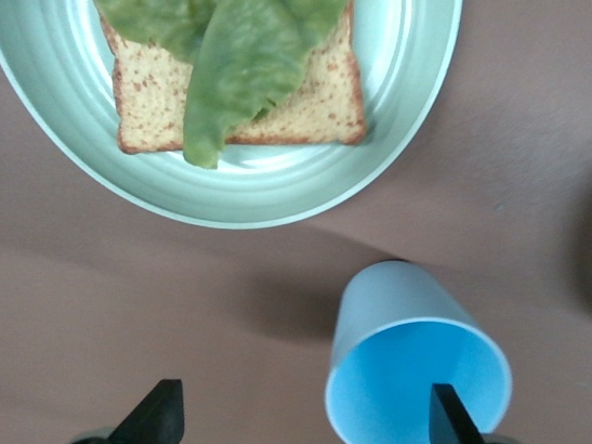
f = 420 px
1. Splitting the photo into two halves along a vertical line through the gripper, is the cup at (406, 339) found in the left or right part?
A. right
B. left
A
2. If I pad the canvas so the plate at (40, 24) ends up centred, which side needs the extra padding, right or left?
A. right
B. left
B
